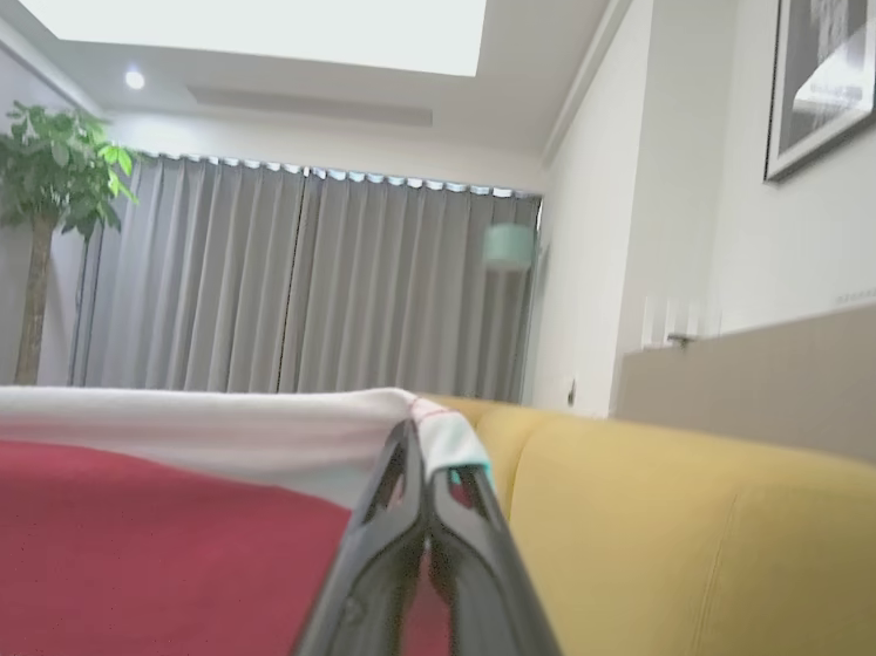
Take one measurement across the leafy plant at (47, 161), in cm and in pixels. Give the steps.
True size ≈ 58.2 cm
Edge pixels: (38, 222), (55, 112)
Apparent size = √((55 − 38)² + (222 − 112)²) = 111 px
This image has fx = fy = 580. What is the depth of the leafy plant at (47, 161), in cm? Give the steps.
Depth = focal length × true size ÷ apparent size = 580 × 58.2 ÷ 111 = 304.1 cm
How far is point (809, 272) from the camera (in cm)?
132.3
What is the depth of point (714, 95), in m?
1.840
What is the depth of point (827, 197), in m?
1.291
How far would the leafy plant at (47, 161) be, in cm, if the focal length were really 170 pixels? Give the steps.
Depth = focal length × true size ÷ apparent size = 170 × 58.2 ÷ 111 = 89.1 cm
